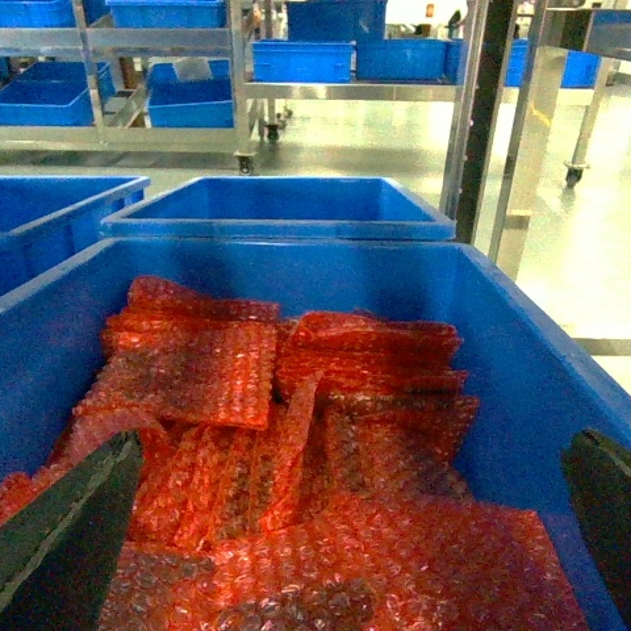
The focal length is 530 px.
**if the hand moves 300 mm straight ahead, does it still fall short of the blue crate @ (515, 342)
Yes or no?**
no

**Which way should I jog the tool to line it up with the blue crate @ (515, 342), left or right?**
right

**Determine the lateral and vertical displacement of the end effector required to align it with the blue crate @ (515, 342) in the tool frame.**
right: 124 mm, then down: 108 mm

